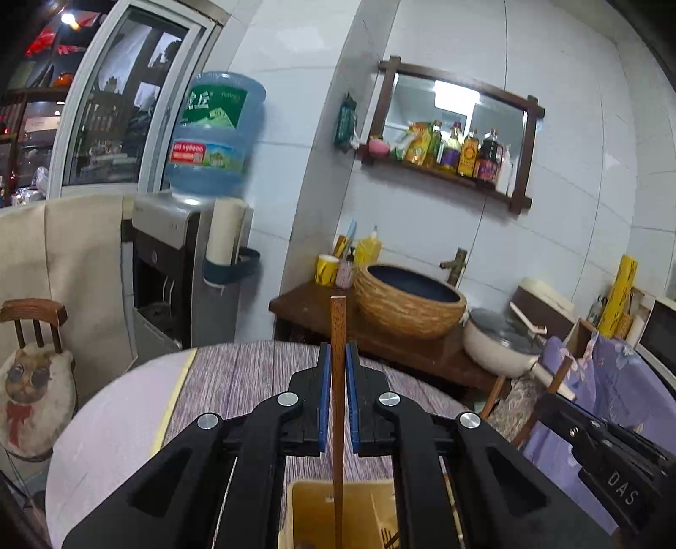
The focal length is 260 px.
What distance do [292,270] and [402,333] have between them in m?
0.418

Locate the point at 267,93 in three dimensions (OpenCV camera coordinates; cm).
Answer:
(-24.5, -65.6, 69.3)

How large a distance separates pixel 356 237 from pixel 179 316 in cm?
77.2

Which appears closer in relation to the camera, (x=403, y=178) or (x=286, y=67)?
(x=286, y=67)

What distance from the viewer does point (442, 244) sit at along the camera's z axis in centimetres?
101.1

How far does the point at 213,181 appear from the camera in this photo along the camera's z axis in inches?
25.37

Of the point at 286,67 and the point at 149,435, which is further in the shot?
the point at 286,67

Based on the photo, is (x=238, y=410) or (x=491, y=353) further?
(x=491, y=353)

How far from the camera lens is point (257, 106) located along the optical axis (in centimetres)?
63.1

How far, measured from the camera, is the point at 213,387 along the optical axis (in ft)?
1.260

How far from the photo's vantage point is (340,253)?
42.56 inches

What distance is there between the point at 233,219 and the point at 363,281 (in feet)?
1.353

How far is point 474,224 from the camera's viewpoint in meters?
0.949

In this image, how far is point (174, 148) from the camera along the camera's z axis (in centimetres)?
56.3

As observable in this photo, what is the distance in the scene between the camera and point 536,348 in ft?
1.920

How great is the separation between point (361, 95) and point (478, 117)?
51.0 centimetres

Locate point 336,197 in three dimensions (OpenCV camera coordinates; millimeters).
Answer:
(-9, -345, 1010)
